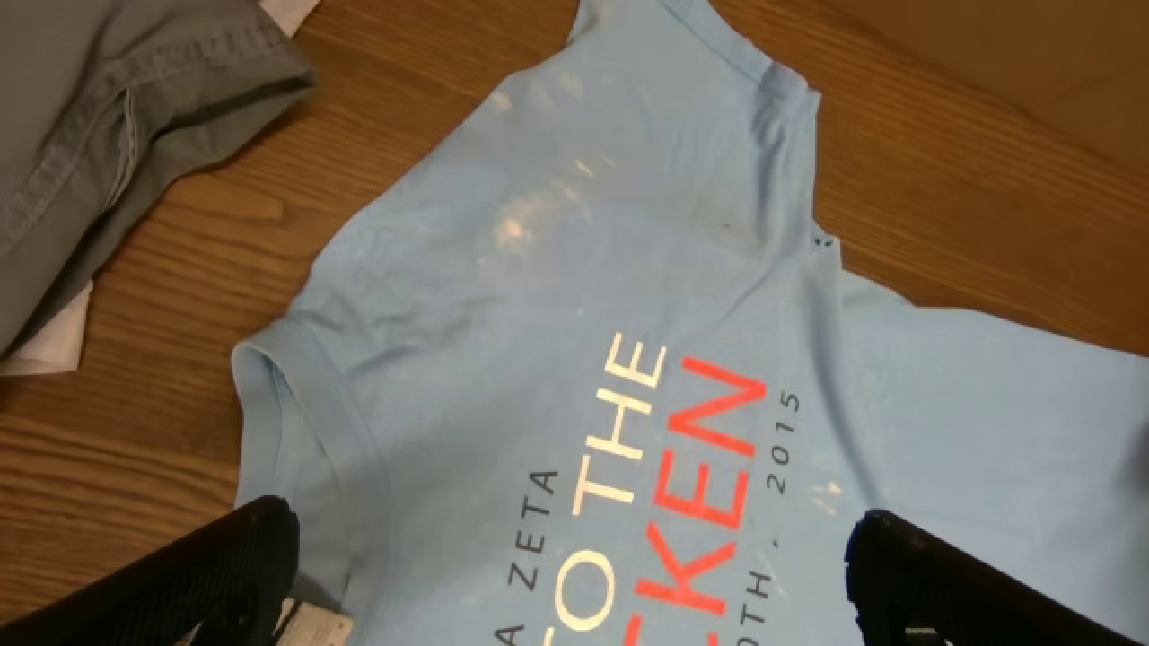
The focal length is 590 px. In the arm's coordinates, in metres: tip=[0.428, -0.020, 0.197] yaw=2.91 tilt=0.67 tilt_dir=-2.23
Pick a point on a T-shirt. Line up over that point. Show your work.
T-shirt: pixel (593, 401)
Where the gripper would land: (444, 447)
Error right in the picture ≈ 0.078 m
Error up in the picture ≈ 0.023 m
Picture right, in the arm's axes = (cos(yaw), sin(yaw)) = (cos(2.91), sin(2.91)) = (-0.973, 0.230)
Picture up, in the arm's axes = (-sin(yaw), cos(yaw)) = (-0.230, -0.973)
Move = error right · picture right + error up · picture up = 0.078 · (-0.973, 0.230) + 0.023 · (-0.230, -0.973) = (-0.081, -0.004) m
New position = tip + move = (0.428, -0.020) + (-0.081, -0.004) = (0.347, -0.024) m
Distance to move = √((-0.081)² + (-0.004)²) = 0.081 m
Lined up before moving (within 0.02 m)? 0.081 ≥ 0.02, so no
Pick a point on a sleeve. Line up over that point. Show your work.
Sleeve: pixel (1002, 410)
Where the gripper would land: (444, 447)
Error right in the picture ≈ 0.383 m
Error up in the picture ≈ 0.019 m
Picture right, in the arm's axes = (cos(yaw), sin(yaw)) = (cos(2.91), sin(2.91)) = (-0.973, 0.230)
Picture up, in the arm's axes = (-sin(yaw), cos(yaw)) = (-0.230, -0.973)
Move = error right · picture right + error up · picture up = 0.383 · (-0.973, 0.230) + 0.019 · (-0.230, -0.973) = (-0.377, 0.070) m
New position = tip + move = (0.428, -0.020) + (-0.377, 0.070) = (0.051, 0.050) m
Distance to move = √((-0.377)² + 0.070²) = 0.383 m
Lined up before moving (within 0.02 m)? 0.383 ≥ 0.02, so no
